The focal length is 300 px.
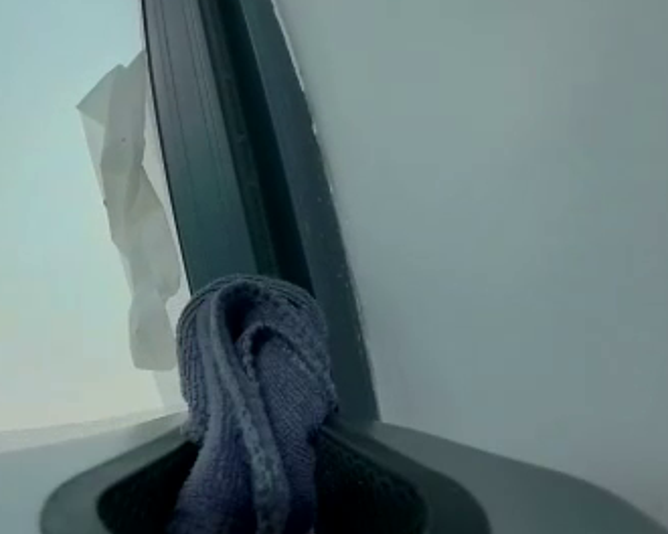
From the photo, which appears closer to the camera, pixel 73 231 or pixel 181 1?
pixel 181 1

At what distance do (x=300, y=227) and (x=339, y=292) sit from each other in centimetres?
3.0

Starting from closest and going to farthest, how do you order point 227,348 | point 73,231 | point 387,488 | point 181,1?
point 387,488
point 227,348
point 181,1
point 73,231

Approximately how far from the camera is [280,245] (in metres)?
0.133

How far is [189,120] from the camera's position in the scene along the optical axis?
129 millimetres

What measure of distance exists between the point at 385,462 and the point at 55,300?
0.323 meters

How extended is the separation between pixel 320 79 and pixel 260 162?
45mm

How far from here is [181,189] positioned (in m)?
0.138

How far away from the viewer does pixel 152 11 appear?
122mm

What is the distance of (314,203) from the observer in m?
0.119

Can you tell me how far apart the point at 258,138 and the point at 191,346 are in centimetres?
9.5

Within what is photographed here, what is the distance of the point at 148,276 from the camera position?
8.07 inches

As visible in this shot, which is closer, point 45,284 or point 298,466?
point 298,466

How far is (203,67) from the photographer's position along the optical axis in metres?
0.128

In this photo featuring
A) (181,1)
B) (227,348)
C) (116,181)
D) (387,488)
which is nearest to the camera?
(387,488)

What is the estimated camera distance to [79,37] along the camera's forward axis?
0.691ft

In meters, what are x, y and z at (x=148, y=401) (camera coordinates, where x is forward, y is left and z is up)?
(0.270, 0.192, -0.146)

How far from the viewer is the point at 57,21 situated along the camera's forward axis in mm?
195

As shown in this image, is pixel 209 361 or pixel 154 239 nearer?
pixel 209 361

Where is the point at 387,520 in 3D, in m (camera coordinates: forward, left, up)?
(0.071, -0.017, -0.069)

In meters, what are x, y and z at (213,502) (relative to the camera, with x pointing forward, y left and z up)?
(0.071, 0.032, -0.070)

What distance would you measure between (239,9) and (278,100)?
58 mm

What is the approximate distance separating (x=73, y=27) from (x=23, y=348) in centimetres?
35.7
